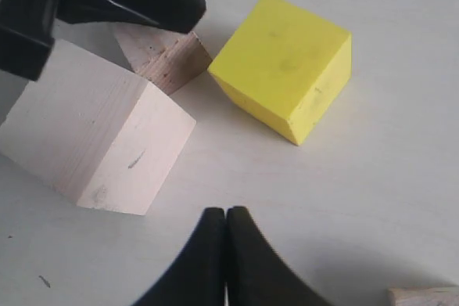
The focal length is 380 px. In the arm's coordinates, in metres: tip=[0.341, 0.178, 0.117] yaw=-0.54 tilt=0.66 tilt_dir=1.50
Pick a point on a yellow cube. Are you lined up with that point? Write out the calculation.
Yellow cube: at (281, 67)
Spot straight below the gripper: (290, 227)
Error right in the picture ~ 0.006 m (measured parallel to the ground, though from here the point appears left of the landing spot)
Error up in the picture ~ 0.087 m
Picture right, in the arm's axes = (cos(yaw), sin(yaw)) = (cos(-0.54), sin(-0.54)) = (0.858, -0.514)
Picture up, in the arm's axes = (-sin(yaw), cos(yaw)) = (0.514, 0.858)
Move = error right * picture right + error up * picture up = 0.006 * (0.858, -0.514) + 0.087 * (0.514, 0.858) = (0.050, 0.072) m
New position = tip + move = (0.341, 0.178) + (0.050, 0.072) = (0.391, 0.250) m
Length of the move = sqrt(0.050**2 + 0.072**2) = 0.088 m
Lined up (within 0.02 m)? 0.088 >= 0.02, so no
